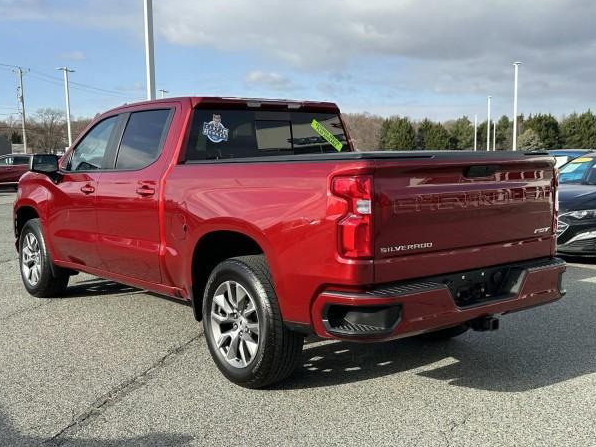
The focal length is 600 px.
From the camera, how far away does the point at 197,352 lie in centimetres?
467

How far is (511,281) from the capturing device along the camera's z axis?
3850 mm

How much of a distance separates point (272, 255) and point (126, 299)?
329 cm

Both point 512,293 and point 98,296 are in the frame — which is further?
point 98,296

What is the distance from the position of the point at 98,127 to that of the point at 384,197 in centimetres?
356

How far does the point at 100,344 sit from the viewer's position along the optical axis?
4862 millimetres

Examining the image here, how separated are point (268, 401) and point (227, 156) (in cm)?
200

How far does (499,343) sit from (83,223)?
3795 mm

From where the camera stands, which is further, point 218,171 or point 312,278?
point 218,171

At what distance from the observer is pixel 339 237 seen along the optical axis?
10.5ft

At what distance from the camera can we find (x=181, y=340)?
4.96 m

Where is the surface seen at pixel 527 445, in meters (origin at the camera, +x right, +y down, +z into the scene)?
(1.19, 1.15, 3.14)

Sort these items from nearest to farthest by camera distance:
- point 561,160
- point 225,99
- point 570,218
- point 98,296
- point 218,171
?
point 218,171
point 225,99
point 98,296
point 570,218
point 561,160

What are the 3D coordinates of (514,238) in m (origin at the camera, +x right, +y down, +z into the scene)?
(1.40, 0.10, 3.90)

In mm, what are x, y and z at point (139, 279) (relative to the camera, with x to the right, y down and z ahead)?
(-1324, 468, 5021)

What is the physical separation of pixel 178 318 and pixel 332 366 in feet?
6.12

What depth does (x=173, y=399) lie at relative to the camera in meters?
3.76

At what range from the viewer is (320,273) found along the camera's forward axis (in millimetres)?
3305

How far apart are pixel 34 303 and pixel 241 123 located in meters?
3.13

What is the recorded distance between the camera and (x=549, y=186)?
414cm

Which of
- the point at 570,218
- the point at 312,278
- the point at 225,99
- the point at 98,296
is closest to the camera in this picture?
the point at 312,278

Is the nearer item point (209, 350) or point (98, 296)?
point (209, 350)

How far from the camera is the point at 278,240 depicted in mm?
3538
